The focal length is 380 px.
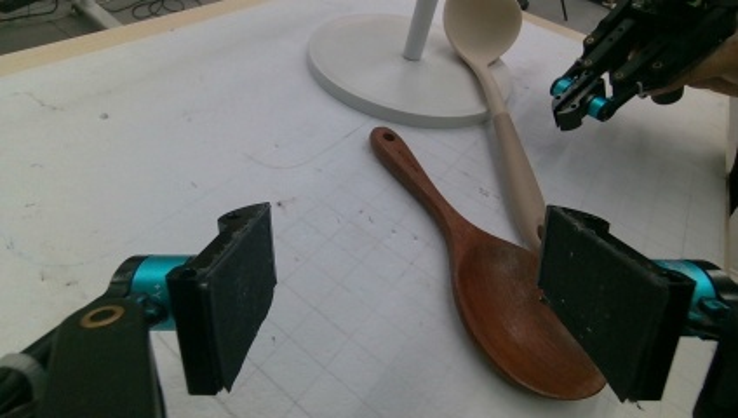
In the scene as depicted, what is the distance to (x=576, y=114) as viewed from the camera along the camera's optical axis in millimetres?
283

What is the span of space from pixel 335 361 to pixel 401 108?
0.211 meters

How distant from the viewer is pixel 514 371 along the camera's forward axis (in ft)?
0.580

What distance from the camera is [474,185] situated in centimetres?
28.2

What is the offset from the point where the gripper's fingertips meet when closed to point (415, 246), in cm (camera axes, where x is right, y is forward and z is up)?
(1.9, 12.2, -1.6)

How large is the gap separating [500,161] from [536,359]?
0.167 meters

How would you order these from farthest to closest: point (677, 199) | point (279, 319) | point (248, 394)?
1. point (677, 199)
2. point (279, 319)
3. point (248, 394)

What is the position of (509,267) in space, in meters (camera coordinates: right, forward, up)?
(0.081, 0.219, -0.034)

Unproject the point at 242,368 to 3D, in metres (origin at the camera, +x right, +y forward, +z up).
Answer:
(-0.058, 0.173, -0.073)

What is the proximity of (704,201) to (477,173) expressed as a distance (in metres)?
0.198

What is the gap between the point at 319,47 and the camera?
0.364 m

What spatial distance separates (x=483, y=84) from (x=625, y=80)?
0.120m

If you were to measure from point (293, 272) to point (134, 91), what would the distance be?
214mm

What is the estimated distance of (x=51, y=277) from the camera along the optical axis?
0.189m

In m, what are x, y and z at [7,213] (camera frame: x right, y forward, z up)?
(-0.202, 0.210, -0.002)

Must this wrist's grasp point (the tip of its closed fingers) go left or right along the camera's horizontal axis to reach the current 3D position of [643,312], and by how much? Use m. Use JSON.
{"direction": "right", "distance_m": 0.040}

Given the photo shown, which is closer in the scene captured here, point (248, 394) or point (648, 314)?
point (648, 314)

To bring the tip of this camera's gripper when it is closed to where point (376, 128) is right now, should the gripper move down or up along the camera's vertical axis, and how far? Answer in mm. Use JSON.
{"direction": "up", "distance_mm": 69}

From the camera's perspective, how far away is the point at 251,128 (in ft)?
0.952

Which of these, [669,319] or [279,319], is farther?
[279,319]

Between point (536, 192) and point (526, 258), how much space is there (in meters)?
0.066

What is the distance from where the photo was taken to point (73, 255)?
198 millimetres

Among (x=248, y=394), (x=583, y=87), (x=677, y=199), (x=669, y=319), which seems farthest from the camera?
(x=677, y=199)

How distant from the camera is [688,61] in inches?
10.16

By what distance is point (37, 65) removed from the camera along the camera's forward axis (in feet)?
1.002

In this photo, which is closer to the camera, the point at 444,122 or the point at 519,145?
the point at 519,145

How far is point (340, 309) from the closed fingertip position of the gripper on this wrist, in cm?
10.1
